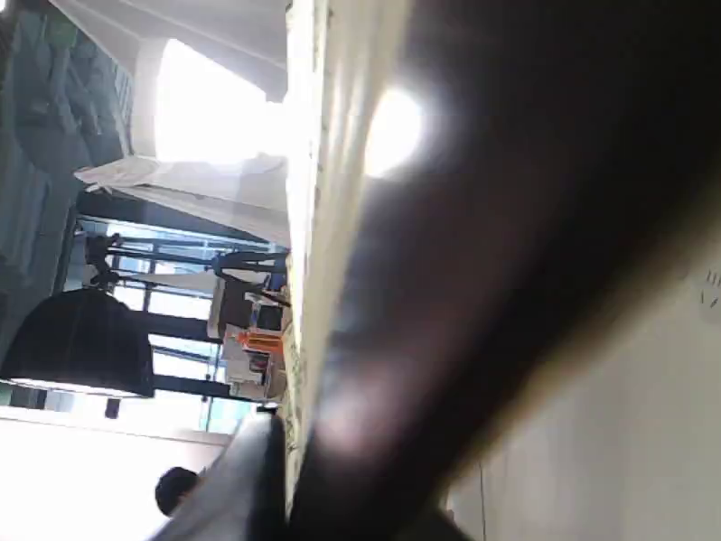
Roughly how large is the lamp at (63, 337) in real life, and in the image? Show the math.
Actual size: about 65.0 cm
Opposite edges: (16, 333), (150, 347)
Size in pixels = sqrt((150 - 16)^2 + (347 - 333)^2) = 135 px
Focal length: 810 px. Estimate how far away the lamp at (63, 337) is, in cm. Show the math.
Distance from the camera = focal length * actual size / size in pixels = 810 * 65.0 / 135 = 390.0 cm
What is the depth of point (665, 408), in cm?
58.5
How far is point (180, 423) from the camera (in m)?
4.535
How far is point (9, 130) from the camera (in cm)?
547.4
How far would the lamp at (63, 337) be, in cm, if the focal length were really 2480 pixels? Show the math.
Distance from the camera = focal length * actual size / size in pixels = 2480 * 65.0 / 135 = 1194.1 cm
